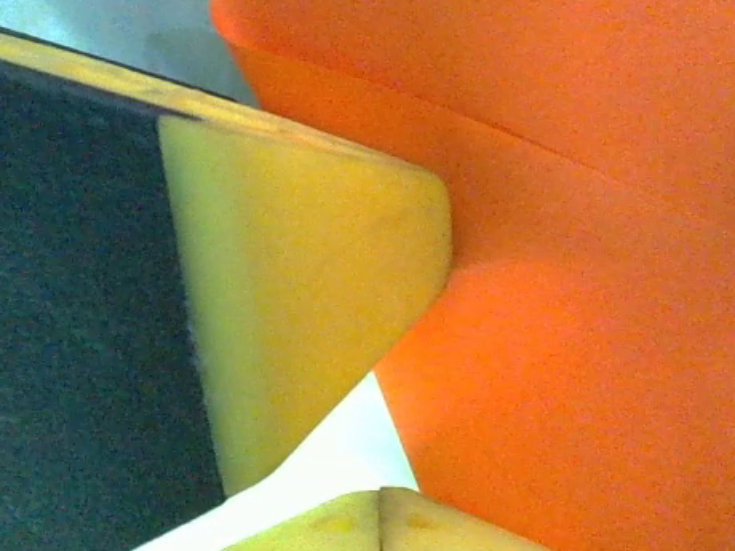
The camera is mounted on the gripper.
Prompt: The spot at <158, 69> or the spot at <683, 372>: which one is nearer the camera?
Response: Closer: the spot at <683, 372>

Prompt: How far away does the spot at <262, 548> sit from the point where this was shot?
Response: 7.3 cm.

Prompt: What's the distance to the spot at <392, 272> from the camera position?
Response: Roughly 6.9 cm.

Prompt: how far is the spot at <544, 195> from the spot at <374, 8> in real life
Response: Around 3.2 cm, point to point.

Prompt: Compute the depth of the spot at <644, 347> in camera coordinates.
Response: About 7.1 cm from the camera.

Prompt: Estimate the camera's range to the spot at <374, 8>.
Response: 7.9 cm from the camera.

